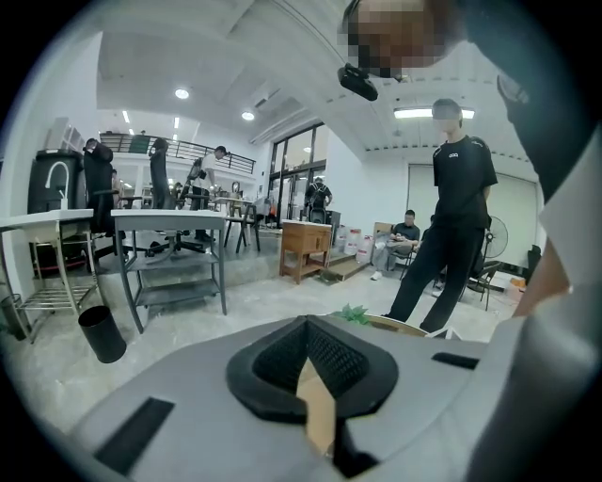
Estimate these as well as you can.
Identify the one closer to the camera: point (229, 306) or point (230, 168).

point (229, 306)

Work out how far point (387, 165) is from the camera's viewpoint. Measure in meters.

2.91

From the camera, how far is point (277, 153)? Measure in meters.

5.93

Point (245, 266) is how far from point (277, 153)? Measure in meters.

6.28

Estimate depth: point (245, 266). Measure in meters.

1.50

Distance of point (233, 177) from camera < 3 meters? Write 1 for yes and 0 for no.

0

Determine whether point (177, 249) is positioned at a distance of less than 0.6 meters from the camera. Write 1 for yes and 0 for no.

0

